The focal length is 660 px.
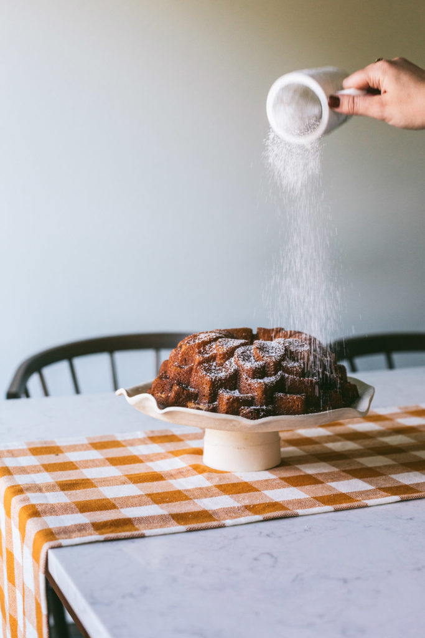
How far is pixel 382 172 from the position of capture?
2939 millimetres

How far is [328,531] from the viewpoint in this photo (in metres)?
0.90

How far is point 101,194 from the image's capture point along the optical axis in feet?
8.42

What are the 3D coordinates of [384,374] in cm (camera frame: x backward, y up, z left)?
(-185, -16, -48)

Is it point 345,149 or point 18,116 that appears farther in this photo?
point 345,149

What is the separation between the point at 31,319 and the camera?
2547 millimetres

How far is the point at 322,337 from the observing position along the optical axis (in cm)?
286

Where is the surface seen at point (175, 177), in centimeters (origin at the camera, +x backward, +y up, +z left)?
(-265, 57, 15)

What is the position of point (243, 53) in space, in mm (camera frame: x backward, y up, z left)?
(-2652, 1067, -125)

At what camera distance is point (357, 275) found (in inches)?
116

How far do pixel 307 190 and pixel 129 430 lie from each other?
1.95 meters

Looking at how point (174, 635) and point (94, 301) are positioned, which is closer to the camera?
point (174, 635)

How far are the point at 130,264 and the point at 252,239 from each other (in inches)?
20.8

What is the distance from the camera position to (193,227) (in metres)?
2.70

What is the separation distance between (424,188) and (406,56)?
1.90 feet

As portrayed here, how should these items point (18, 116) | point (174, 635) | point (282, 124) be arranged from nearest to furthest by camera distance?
point (174, 635) < point (282, 124) < point (18, 116)

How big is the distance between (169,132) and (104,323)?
31.5 inches

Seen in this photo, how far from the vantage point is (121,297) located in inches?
104

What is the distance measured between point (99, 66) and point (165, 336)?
1.10m

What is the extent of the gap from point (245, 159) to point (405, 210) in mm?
804

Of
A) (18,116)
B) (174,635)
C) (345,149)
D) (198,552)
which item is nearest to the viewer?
(174,635)

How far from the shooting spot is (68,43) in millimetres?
2445

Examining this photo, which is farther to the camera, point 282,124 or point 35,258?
point 35,258
